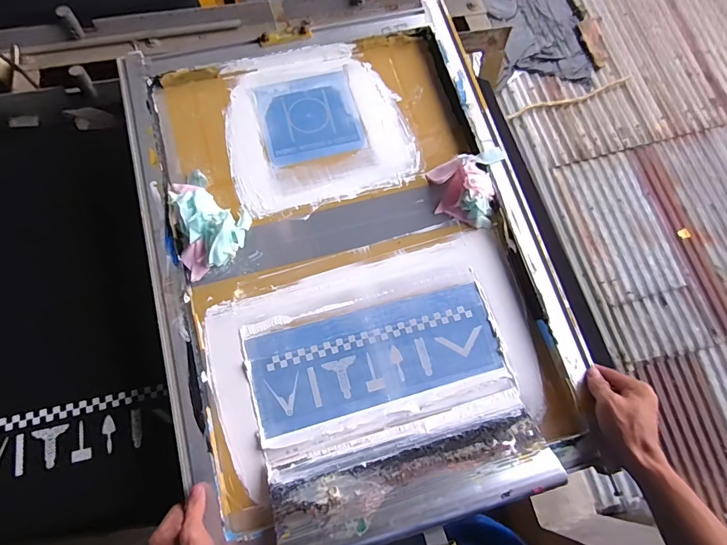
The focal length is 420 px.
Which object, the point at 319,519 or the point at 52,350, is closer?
the point at 319,519

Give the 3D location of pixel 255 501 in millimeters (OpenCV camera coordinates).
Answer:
(-133, 282, 501)

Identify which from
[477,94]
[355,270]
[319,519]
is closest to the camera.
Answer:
[319,519]

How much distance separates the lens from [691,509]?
1.432 feet

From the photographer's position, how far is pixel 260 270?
0.599 metres

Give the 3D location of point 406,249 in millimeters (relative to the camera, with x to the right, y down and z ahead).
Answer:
(62, -32, 622)

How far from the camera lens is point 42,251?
709 mm

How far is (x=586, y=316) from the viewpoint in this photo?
2.152 ft

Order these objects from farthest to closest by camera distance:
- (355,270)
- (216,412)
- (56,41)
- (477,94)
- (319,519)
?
(56,41) → (477,94) → (355,270) → (216,412) → (319,519)

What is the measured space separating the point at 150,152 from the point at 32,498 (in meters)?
0.498

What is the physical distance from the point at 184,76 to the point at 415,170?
395 mm

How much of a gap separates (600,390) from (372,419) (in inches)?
11.17

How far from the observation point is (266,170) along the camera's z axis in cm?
65.0

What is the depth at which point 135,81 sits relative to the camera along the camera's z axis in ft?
2.170

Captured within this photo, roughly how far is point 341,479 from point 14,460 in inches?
17.86

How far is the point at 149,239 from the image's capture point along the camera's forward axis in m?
0.582

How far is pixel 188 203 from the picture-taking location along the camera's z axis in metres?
0.591

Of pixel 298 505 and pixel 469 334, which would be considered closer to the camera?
pixel 298 505

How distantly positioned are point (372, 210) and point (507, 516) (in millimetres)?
1057

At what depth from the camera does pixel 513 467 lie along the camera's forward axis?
48.0 cm

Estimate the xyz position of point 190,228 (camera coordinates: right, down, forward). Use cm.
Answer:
(-23.6, -6.0, 57.6)

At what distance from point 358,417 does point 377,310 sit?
147mm

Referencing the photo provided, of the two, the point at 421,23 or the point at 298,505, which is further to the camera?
the point at 421,23
